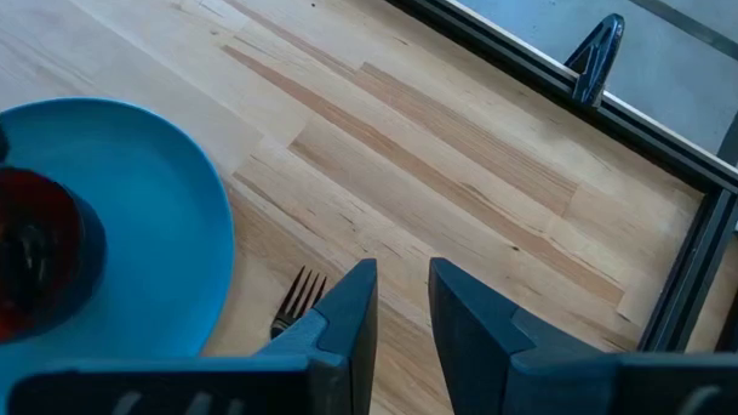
In this picture, how far from the camera is the spot at pixel (x=34, y=44)? Round it. Spell it out.
Thirty-seven centimetres.

Depth of the spot at pixel (x=234, y=268) from the viewer? Round it. Spell it out.
Thirty-two centimetres.

The spot at pixel (x=605, y=100) — depth? Round it. Spell it out.
Thirty-seven centimetres.

At what distance from the camera does the spot at pixel (x=615, y=272) appear? Round it. Spell it out.
Thirty-four centimetres.

Which is closer to the camera if you compare the spot at pixel (x=550, y=97) and the spot at pixel (x=199, y=271)?
The spot at pixel (x=199, y=271).

